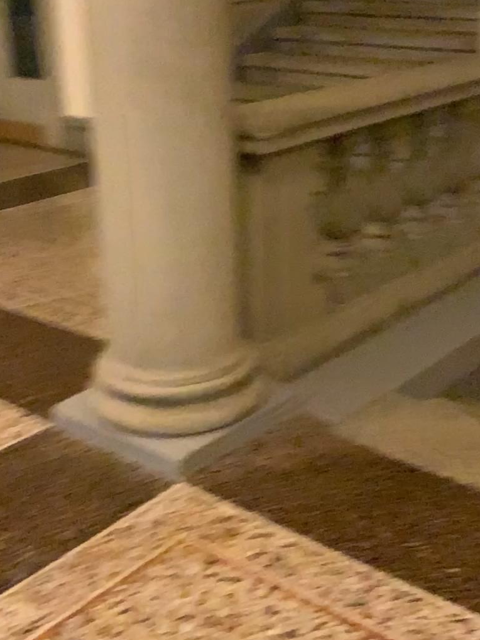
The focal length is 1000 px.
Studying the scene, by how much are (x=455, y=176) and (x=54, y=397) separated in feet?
5.87

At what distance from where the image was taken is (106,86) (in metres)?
2.64

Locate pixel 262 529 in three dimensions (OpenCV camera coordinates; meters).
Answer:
(0.06, 0.52, 2.57)

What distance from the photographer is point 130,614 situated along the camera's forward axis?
7.49 ft

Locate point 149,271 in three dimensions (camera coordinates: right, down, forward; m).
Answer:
(-0.25, -0.14, 2.79)

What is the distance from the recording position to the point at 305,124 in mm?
3082

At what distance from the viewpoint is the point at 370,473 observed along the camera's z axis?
9.14 feet

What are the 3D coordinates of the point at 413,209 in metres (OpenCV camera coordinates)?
(0.66, -0.42, 3.80)

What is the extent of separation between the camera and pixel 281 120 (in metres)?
2.99

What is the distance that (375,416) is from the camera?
3.08 metres

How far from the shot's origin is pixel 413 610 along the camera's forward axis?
7.39 ft

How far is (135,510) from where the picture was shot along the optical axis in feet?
8.71

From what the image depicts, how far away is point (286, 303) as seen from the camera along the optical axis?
3244mm
